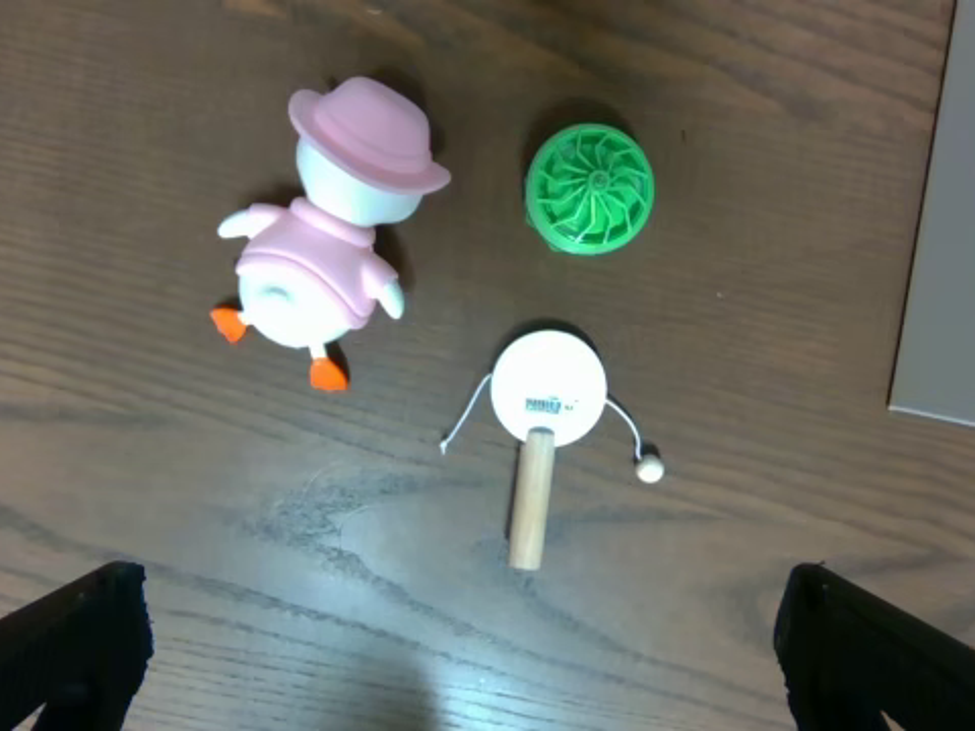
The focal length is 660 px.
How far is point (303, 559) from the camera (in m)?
0.296
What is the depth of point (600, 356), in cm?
29.4
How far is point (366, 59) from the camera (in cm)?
28.2
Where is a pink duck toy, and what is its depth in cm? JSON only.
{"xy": [315, 275], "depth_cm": 24.3}
